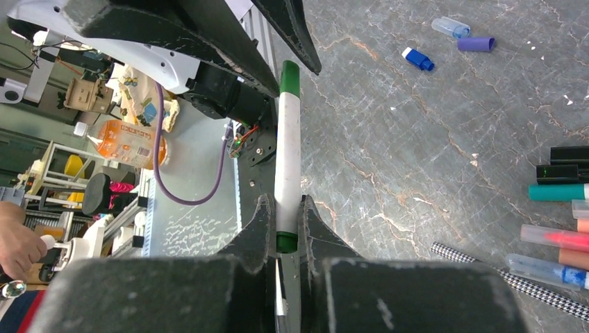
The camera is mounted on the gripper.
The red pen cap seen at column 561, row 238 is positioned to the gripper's right.
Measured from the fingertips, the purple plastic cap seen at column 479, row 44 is 26cm away.
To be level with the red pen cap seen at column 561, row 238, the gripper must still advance 1cm.
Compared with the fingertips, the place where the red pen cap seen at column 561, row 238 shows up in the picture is lower.
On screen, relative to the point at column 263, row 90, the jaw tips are lower.
